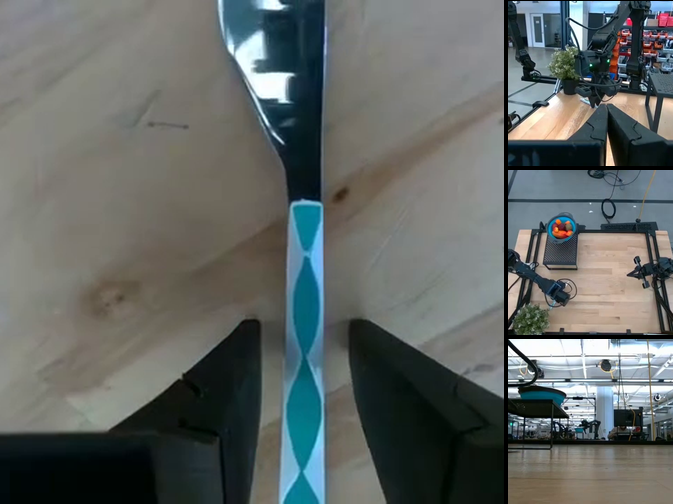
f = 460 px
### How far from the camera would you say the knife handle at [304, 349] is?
0.101 metres or so.

